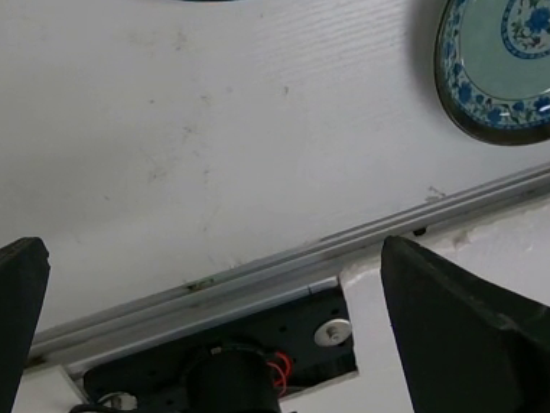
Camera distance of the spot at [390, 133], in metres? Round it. about 0.34 m
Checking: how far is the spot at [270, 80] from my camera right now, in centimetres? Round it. about 30 cm
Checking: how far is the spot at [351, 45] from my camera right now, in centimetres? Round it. about 30 cm
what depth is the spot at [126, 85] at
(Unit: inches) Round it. about 11 in
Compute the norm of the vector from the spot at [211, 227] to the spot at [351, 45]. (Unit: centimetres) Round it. about 14 cm
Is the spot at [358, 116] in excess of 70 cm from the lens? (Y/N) N
